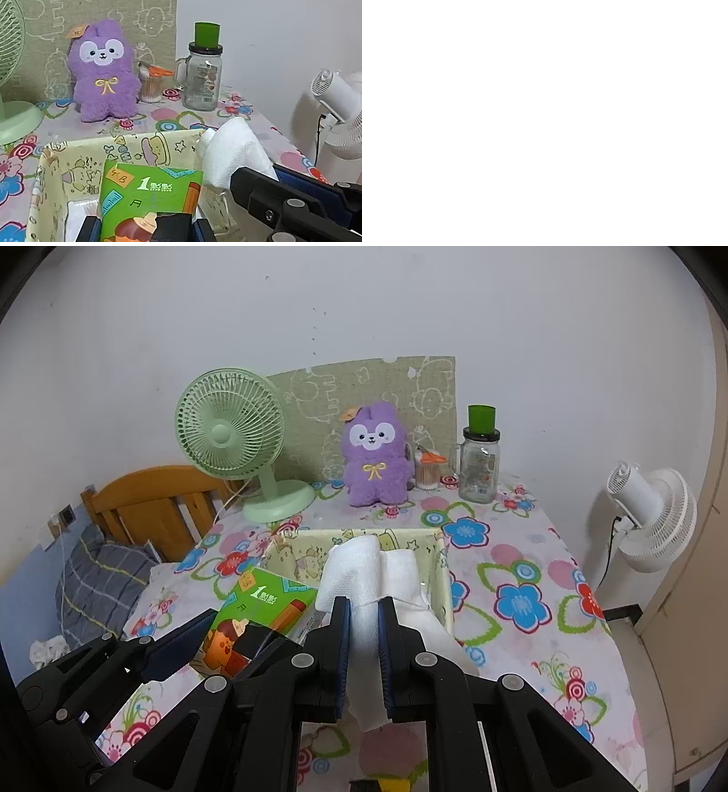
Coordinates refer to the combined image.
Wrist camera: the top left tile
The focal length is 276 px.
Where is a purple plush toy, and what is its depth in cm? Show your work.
Position in the image: (102, 70)
Edge pixels: (72, 76), (133, 66)
Span in the image = √((133 - 72)² + (76 - 66)²) = 62 px
Physical span ≈ 12.8 cm
Distance = focal length · physical span / span in the image = 276 · 12.8 / 62 = 57.0 cm
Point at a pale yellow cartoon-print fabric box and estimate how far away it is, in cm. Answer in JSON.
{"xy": [43, 198], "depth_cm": 24.8}
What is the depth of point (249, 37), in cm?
65.9
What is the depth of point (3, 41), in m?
0.364
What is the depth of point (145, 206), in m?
0.119
